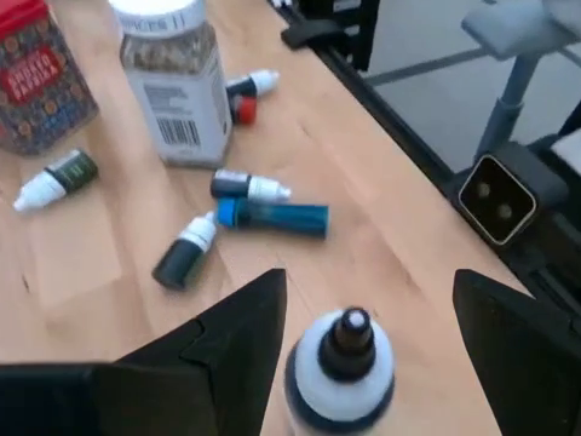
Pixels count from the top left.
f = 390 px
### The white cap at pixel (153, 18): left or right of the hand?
left

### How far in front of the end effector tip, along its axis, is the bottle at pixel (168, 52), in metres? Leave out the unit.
0.114

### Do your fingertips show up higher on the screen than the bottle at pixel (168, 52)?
no

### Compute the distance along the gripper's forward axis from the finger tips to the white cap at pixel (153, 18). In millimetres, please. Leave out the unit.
106

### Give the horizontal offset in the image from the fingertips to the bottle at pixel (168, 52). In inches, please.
left 3.7

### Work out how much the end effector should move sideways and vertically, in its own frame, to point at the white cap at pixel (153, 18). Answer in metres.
left 0.097; up 0.082

